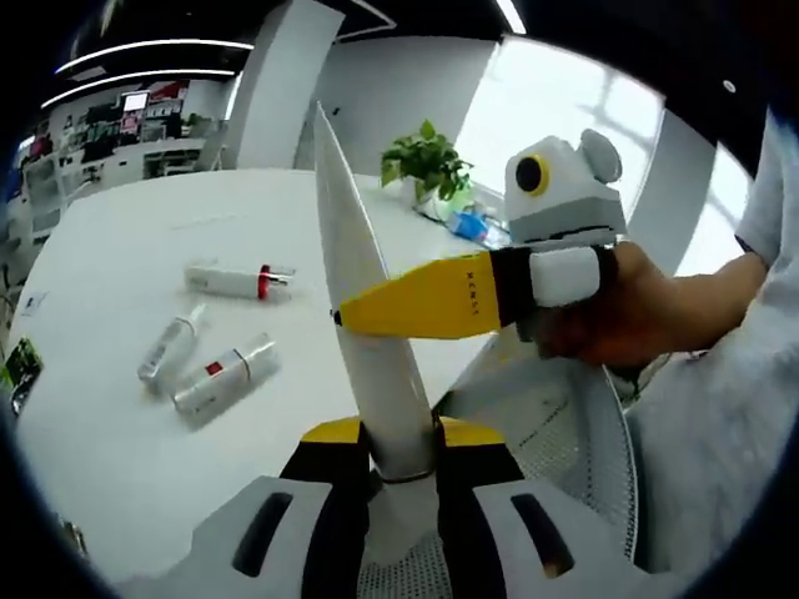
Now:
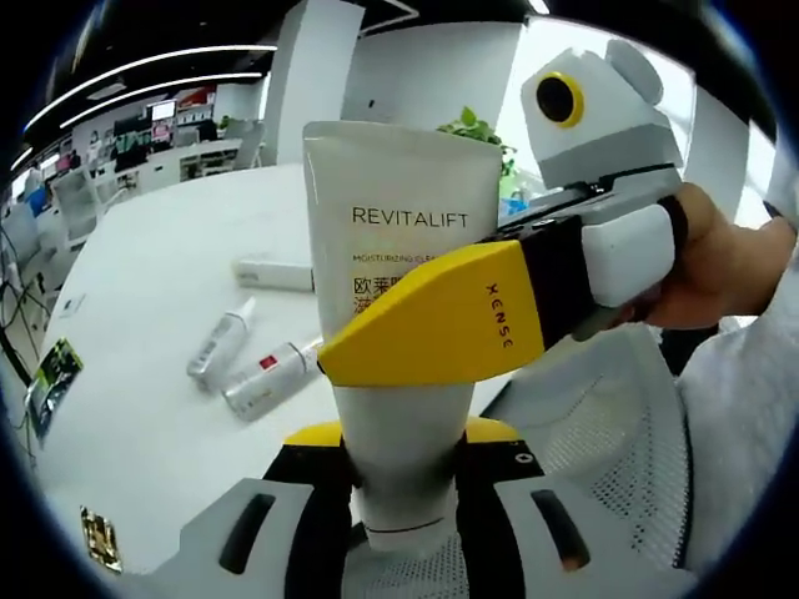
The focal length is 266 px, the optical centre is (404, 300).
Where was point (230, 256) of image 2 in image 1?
[182, 261]
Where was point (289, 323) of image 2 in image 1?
[235, 331]
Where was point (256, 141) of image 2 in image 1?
[219, 142]
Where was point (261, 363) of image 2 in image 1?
[207, 369]
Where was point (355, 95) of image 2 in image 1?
[321, 101]
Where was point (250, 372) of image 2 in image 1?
[197, 377]
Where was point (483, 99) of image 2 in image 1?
[446, 113]
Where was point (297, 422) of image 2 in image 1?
[242, 428]
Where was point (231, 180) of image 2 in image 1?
[191, 181]
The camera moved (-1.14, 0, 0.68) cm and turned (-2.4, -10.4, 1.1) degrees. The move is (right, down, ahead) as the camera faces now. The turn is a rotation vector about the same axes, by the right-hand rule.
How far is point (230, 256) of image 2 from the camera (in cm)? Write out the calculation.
Same point in image 1: (182, 261)
Lens distortion: too large to triangulate
Estimated depth ≈ 36.4 cm
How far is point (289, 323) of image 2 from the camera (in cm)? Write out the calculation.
Same point in image 1: (235, 331)
Lens distortion: too large to triangulate
Estimated depth ≈ 28.3 cm
